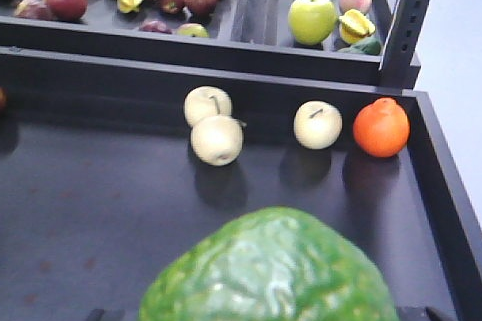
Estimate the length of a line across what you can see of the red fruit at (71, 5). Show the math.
True size: about 8.3 cm
Edges: (48, 5), (86, 5)
Apparent size = 86 - 48 = 38 px
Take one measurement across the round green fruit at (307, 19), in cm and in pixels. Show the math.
True size: about 11.0 cm
Edges: (288, 19), (336, 19)
Apparent size = 336 - 288 = 48 px
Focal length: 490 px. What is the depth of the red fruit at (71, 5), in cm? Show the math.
Depth = focal length * true size / apparent size = 490 * 8.3 / 38 = 107.0 cm
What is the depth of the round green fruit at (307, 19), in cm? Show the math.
Depth = focal length * true size / apparent size = 490 * 11.0 / 48 = 112.3 cm
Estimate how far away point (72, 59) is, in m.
0.91
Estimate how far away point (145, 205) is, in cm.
74.7
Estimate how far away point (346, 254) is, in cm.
9.9
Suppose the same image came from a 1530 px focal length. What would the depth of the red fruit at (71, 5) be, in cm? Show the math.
Depth = focal length * true size / apparent size = 1530 * 8.3 / 38 = 334.2 cm
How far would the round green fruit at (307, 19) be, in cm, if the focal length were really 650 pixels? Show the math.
Depth = focal length * true size / apparent size = 650 * 11.0 / 48 = 149.0 cm
